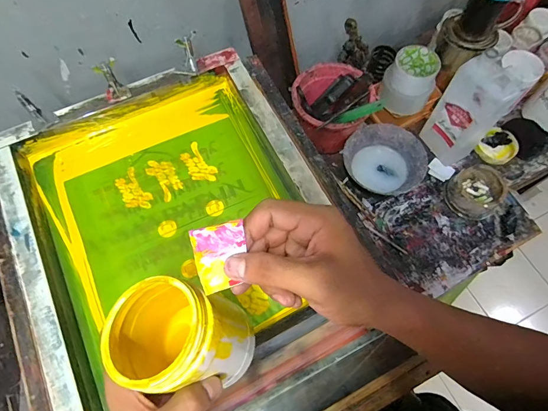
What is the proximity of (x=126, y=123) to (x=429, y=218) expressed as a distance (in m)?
0.588

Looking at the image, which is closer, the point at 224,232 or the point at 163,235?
the point at 224,232

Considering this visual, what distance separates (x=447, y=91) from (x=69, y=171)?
0.662 metres

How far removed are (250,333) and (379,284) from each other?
0.139 meters

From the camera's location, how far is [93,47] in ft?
2.044

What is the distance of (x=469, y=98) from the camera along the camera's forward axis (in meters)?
0.601

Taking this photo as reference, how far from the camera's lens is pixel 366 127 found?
0.707 metres

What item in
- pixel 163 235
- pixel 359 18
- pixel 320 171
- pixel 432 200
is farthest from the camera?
pixel 359 18

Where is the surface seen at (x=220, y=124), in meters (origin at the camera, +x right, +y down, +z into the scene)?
(-0.090, -0.135, 0.585)

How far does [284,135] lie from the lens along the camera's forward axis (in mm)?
529

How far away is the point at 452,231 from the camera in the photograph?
0.669 m

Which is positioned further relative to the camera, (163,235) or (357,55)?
(357,55)

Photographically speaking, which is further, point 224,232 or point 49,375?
point 49,375

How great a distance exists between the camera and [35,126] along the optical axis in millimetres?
538

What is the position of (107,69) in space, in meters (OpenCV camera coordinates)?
(-0.254, -0.206, 0.535)

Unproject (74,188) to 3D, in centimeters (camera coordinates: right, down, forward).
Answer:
(-31.2, -2.6, 53.9)

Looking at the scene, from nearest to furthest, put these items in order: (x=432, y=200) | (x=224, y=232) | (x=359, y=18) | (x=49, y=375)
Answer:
(x=224, y=232), (x=49, y=375), (x=432, y=200), (x=359, y=18)

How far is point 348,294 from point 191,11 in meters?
0.628

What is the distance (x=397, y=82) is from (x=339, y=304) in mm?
584

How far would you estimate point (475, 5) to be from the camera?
2.098ft

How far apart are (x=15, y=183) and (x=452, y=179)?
760 millimetres

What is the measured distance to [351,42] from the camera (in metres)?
0.703

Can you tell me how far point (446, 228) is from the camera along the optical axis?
672 mm
